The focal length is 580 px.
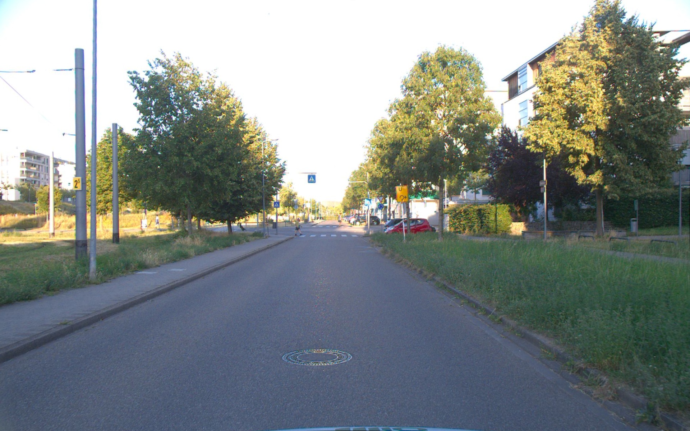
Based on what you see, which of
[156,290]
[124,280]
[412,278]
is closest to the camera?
[156,290]

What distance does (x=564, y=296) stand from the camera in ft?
24.8

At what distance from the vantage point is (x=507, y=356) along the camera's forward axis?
21.6ft

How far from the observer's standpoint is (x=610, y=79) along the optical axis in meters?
28.3

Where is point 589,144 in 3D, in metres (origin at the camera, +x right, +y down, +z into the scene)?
(10.92, -2.94, 26.50)

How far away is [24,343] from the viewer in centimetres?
709

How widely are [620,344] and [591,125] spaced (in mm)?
22360

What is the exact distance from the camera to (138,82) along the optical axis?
27250mm

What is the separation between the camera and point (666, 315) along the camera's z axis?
17.3 feet

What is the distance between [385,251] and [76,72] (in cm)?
1430

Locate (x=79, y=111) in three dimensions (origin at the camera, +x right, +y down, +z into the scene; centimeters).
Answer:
(-860, -303, 1845)

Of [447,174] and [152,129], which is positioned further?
[152,129]

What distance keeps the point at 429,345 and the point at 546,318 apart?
1598 millimetres

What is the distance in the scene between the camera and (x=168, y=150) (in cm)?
2634

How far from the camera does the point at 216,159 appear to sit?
26737 mm

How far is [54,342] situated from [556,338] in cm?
631

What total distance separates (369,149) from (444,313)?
28288mm

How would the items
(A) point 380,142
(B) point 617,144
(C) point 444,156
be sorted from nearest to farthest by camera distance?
(C) point 444,156, (B) point 617,144, (A) point 380,142

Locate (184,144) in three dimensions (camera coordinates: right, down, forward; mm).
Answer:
(-7392, -2887, 25894)

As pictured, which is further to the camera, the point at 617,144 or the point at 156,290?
the point at 617,144

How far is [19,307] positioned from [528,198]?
115 feet

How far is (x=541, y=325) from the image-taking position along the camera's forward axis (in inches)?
290

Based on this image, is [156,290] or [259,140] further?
[259,140]
